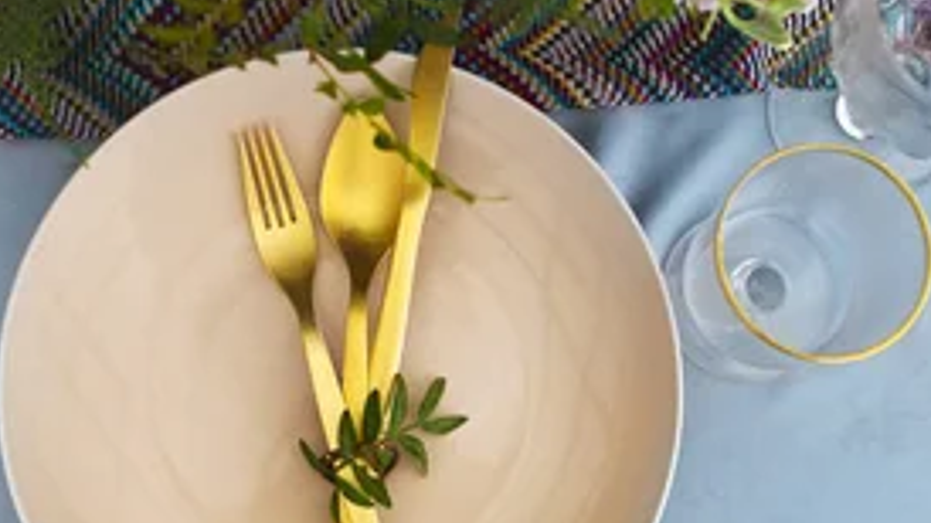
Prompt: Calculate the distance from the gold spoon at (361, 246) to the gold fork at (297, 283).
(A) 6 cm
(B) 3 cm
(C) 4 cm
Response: (B) 3 cm

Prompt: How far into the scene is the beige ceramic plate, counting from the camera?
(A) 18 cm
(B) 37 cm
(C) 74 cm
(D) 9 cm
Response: (C) 74 cm

